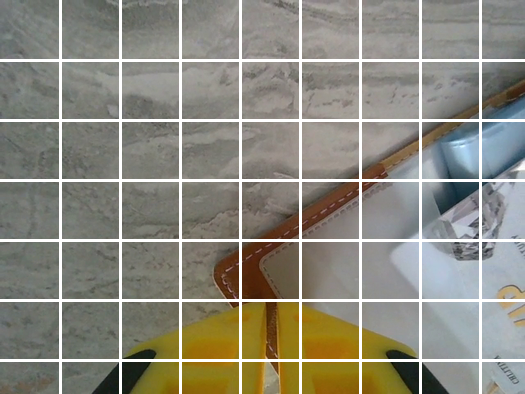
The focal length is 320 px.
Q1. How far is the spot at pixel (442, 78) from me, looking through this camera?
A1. That's 0.095m.

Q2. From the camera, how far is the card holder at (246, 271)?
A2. Looks like 0.089m.

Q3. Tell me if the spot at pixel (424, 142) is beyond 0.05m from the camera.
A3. Yes

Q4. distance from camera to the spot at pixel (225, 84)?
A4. Roughly 0.081m.

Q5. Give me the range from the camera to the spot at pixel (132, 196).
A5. Its depth is about 0.081m.

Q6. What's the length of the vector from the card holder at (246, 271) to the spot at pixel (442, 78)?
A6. Close to 0.081m.

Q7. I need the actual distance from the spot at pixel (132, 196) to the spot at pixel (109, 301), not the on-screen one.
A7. Best guess: 0.029m.

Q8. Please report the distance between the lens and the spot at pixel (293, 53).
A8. It's 0.083m away.

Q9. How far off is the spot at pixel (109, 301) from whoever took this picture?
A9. Maybe 0.085m.

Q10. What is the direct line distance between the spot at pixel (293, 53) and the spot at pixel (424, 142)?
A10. Just about 0.047m.

